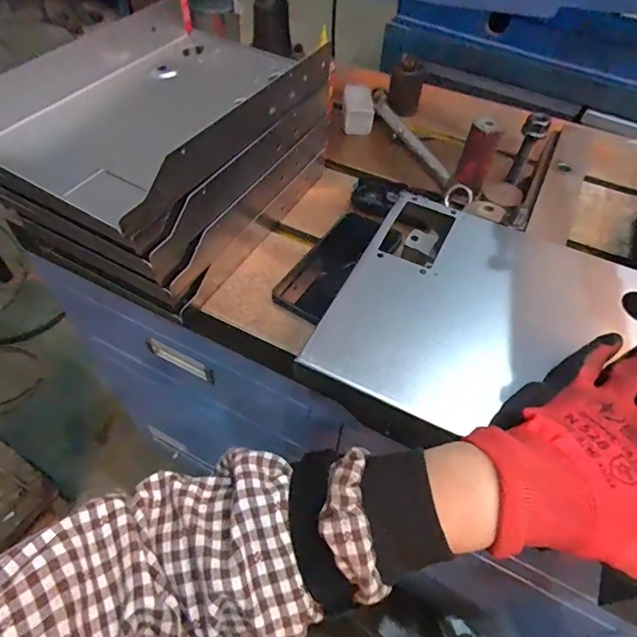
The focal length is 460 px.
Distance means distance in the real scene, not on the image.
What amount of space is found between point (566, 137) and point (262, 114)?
0.39 m

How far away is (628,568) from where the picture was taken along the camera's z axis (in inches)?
9.48

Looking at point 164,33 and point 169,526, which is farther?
point 164,33

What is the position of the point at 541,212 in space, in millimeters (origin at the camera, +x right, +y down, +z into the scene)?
(230, -110, 482)

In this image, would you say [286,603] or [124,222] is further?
[124,222]

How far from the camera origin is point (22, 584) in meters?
0.20

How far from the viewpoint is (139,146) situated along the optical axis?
1.972ft

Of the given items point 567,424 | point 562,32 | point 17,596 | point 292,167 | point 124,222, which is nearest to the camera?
point 17,596

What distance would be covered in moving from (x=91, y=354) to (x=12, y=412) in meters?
0.24

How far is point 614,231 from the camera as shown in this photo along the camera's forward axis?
0.59 meters

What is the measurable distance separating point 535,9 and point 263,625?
73.6 cm

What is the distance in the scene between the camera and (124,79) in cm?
50.8

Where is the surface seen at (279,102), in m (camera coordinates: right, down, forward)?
(-0.039, -0.213, 0.451)

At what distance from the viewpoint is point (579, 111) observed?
108.1 cm

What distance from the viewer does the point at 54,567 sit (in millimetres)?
206

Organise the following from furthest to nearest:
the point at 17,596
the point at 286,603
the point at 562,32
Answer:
the point at 562,32
the point at 286,603
the point at 17,596

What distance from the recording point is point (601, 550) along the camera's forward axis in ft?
0.76

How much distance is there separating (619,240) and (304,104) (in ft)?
1.38

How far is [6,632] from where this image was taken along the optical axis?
0.608ft

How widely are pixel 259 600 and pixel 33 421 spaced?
120.3cm

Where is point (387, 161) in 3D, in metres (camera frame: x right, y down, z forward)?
(0.105, -0.240, 0.704)

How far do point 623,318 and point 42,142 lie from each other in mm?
562

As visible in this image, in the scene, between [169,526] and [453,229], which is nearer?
[169,526]
